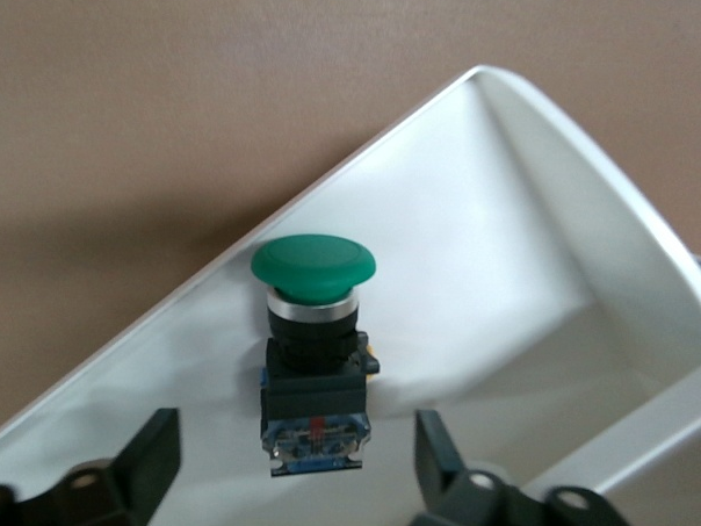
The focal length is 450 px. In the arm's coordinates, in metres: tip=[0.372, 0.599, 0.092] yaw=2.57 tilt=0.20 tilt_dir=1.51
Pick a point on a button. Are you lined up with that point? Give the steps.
Button: at (312, 348)
Going straight down, the gripper lands at: (302, 416)
Offset right in the picture: about 0.005 m
Offset up in the picture: about 0.026 m
Picture right, in the arm's axes = (cos(yaw), sin(yaw)) = (cos(2.57), sin(2.57)) = (-0.841, 0.541)
Picture up, in the arm's axes = (-sin(yaw), cos(yaw)) = (-0.541, -0.841)
Move = offset right * picture right + offset up * picture up = 0.005 * (-0.841, 0.541) + 0.026 * (-0.541, -0.841) = (-0.018, -0.019) m
Goal = tip + move = (0.372, 0.599) + (-0.018, -0.019) = (0.354, 0.580) m
Distance to move = sqrt((-0.018)^2 + (-0.019)^2) = 0.026 m
Lined up (within 0.02 m)? 0.026 >= 0.02, so no
